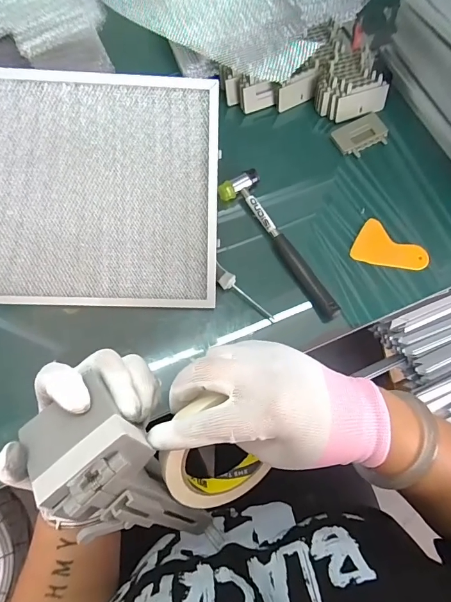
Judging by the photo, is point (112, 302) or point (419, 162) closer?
point (112, 302)

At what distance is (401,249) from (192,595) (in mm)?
465

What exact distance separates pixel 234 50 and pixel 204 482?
563mm

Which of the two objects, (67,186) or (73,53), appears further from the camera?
(73,53)

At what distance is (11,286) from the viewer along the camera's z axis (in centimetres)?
49.7

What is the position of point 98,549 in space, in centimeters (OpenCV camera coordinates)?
(-12.2, 24.0, 37.0)

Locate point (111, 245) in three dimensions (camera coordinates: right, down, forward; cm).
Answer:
(-14.8, -7.2, 49.2)

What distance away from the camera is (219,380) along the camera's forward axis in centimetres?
25.6

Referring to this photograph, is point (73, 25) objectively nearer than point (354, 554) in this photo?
No

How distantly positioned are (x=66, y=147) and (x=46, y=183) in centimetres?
5.0

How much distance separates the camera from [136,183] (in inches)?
18.82

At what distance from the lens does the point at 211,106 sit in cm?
46.0

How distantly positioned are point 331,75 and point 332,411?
1.709 ft

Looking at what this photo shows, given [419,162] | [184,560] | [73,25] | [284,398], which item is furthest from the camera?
[419,162]

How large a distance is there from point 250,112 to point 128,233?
0.295 metres

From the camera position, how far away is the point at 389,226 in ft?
2.528

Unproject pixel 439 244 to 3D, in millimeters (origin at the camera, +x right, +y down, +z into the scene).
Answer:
(367, -97, 657)

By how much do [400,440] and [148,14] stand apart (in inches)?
24.48

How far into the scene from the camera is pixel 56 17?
1.436ft

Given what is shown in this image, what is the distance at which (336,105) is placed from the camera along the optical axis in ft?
1.918

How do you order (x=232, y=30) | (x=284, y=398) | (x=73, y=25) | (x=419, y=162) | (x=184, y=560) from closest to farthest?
(x=284, y=398) → (x=184, y=560) → (x=73, y=25) → (x=232, y=30) → (x=419, y=162)

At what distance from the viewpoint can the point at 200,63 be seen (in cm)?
60.1

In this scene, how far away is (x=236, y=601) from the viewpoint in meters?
0.246
